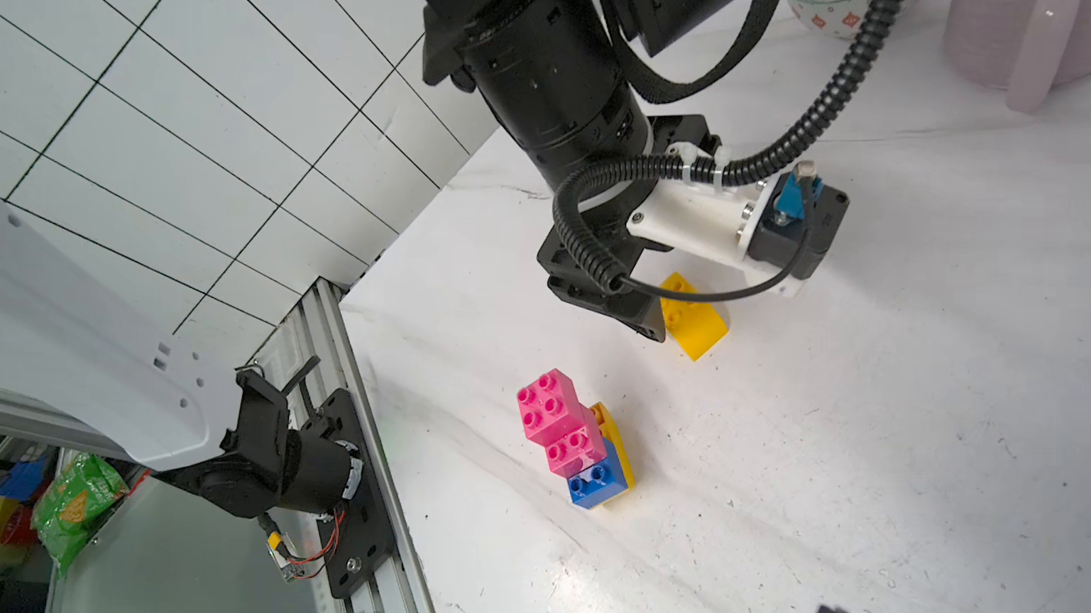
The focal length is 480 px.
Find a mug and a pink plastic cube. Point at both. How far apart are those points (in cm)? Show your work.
Mug: at (1055, 8), depth ≈ 23.5 cm
Pink plastic cube: at (577, 451), depth ≈ 28.7 cm
Gap across the image ≈ 31.8 cm
Depth gap = 28.7 − 23.5 = 5.2 cm
Straight-line distance = √(gap across the image² + depth gap²) = √(31.8² + 5.2²) = 32.2 cm
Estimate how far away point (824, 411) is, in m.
0.284
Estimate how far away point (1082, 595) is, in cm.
20.7
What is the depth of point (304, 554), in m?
0.450
